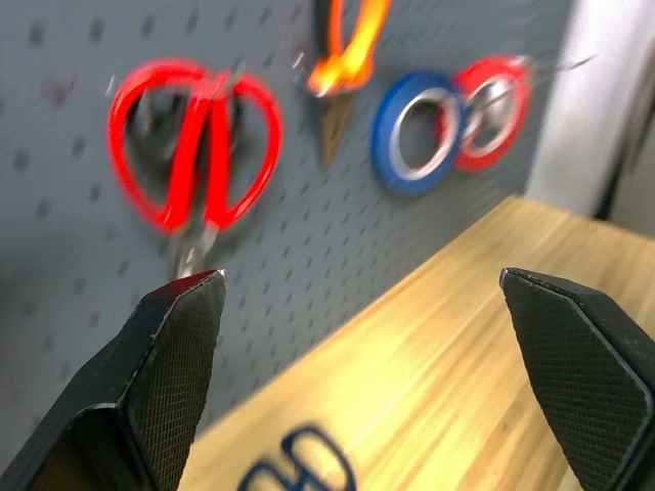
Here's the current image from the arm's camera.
Operator: how far is the spot at pixel column 434, row 292 from the spot at pixel column 250, row 15 in real life
Use cm. A rough figure will do. Digits only.
Robot: 36
Operator: Can you tell me whether the spot at pixel column 250, row 15 or the spot at pixel column 143, row 401 is closer to the camera?
Robot: spot at pixel column 143, row 401
Operator: What's the depth of the spot at pixel column 341, row 418 in this frame, in cm? A rough figure will do. Digits only.
Robot: 35
Operator: Work out how far the spot at pixel column 434, row 292 is from the camera's viewpoint. Use cm. A rough figure will do. Digits only.
Robot: 48
Operator: between the spot at pixel column 418, row 309 and the spot at pixel column 53, row 327 which is further from camera
Robot: spot at pixel column 418, row 309
